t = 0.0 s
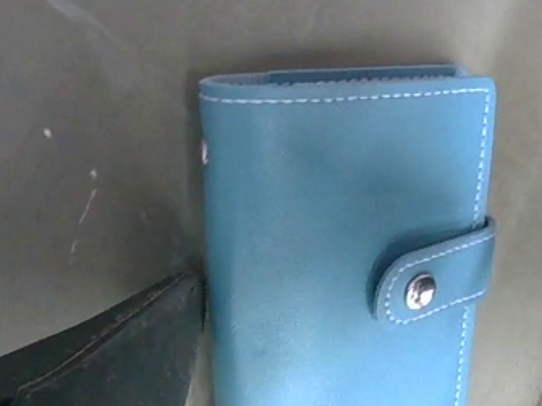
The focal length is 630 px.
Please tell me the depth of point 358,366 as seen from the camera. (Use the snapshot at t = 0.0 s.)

~15.6 cm.

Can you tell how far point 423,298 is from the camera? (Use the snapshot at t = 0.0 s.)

~15.5 cm.

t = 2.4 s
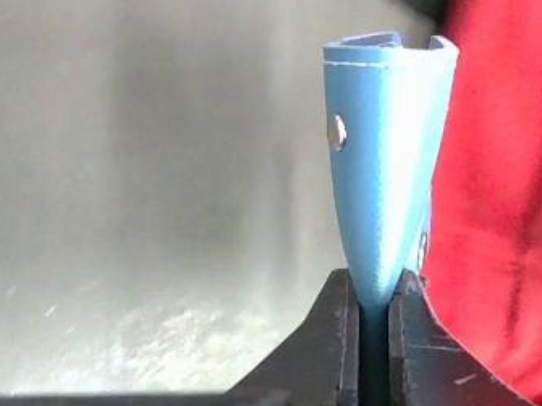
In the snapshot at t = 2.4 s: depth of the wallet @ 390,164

~11.5 cm.

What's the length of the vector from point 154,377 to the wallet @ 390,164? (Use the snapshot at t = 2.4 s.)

~15.0 cm.

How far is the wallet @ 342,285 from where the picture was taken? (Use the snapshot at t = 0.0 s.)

~14.8 cm.

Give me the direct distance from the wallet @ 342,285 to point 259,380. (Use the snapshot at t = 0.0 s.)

~2.9 cm.

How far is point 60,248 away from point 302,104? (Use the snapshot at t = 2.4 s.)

~10.5 cm.

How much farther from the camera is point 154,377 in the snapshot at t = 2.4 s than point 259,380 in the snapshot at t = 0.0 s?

8.5 cm.

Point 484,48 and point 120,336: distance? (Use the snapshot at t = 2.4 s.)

~18.2 cm.

